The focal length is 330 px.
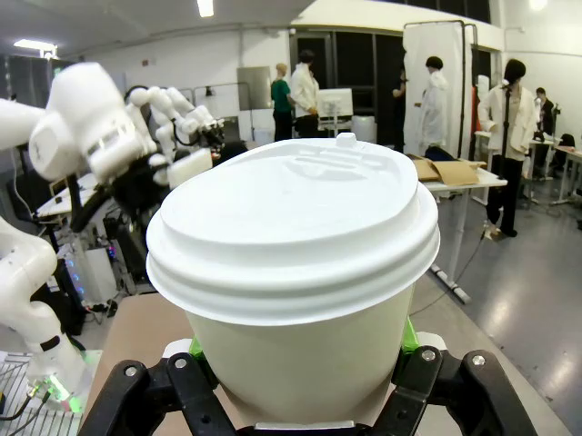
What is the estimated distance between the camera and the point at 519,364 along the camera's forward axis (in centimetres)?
144.2

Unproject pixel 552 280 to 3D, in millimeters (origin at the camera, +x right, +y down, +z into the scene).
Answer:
(2156, 447, 2098)

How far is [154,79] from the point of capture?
5.365 meters

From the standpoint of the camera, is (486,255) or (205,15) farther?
(205,15)

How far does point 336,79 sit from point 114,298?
5655mm

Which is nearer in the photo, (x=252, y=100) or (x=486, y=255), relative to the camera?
(x=486, y=255)

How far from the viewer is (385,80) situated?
6303 mm

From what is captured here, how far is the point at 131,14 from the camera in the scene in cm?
349.6

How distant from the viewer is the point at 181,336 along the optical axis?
70.2cm

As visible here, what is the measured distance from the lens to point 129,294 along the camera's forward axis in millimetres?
2252

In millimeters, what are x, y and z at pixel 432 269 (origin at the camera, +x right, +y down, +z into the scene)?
(1075, 329, 2352)

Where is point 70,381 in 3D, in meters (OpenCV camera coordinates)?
(-0.560, 0.396, 0.641)

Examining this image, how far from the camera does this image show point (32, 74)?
3.154 meters

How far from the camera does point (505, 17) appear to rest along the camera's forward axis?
5.537 meters

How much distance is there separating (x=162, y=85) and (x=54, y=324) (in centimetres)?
587.0

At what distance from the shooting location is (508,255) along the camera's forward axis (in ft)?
8.268

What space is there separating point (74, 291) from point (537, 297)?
3376 millimetres

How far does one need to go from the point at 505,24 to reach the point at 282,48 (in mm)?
5473

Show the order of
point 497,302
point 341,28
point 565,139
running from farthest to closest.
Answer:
point 341,28
point 565,139
point 497,302

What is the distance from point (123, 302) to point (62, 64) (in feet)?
18.400

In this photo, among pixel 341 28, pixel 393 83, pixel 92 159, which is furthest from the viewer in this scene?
pixel 393 83

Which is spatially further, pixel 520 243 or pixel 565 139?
pixel 565 139

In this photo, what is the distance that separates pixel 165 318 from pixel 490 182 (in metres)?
1.747
